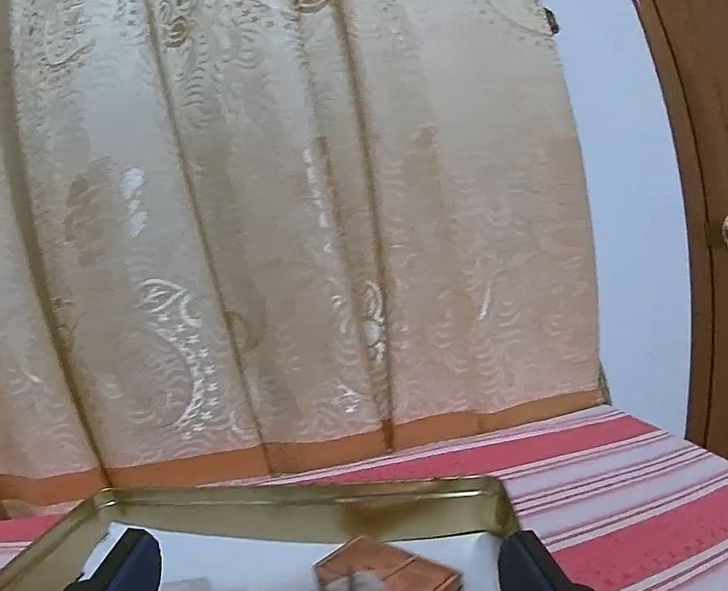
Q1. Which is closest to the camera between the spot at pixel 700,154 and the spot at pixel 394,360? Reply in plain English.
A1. The spot at pixel 394,360 sits closer.

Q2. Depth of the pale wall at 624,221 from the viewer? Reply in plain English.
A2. Its depth is about 0.557 meters.

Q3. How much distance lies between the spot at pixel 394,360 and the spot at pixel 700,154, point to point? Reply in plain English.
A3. Best guess: 0.608 meters.

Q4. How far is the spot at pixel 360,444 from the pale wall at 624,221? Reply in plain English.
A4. Estimated: 0.446 meters.

